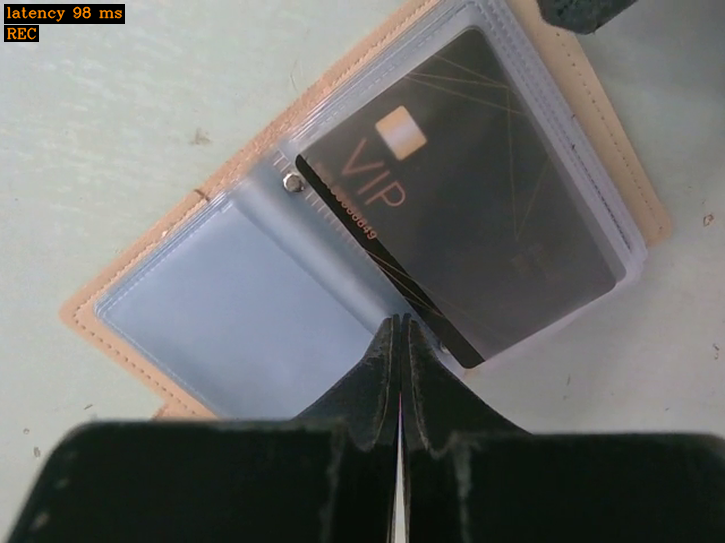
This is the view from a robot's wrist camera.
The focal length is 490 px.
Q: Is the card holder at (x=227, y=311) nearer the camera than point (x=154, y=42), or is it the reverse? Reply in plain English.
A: From the camera's viewpoint, the closer of the card holder at (x=227, y=311) and point (x=154, y=42) is point (x=154, y=42).
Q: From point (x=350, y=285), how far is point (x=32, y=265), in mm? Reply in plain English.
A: The distance from point (x=350, y=285) to point (x=32, y=265) is 88 millimeters.
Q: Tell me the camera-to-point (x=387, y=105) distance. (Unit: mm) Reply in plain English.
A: The estimated depth of point (x=387, y=105) from the camera is 115 millimeters.
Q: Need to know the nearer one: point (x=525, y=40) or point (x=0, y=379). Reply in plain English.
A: Of point (x=525, y=40) and point (x=0, y=379), the one in front from the camera's view is point (x=525, y=40).
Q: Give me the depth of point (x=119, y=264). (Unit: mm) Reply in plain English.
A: Point (x=119, y=264) appears at a camera distance of 144 millimeters.
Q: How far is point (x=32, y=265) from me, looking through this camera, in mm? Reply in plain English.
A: Measured from the camera, point (x=32, y=265) is 142 millimeters away.
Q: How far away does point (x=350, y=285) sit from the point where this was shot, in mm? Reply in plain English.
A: Measured from the camera, point (x=350, y=285) is 143 millimeters away.
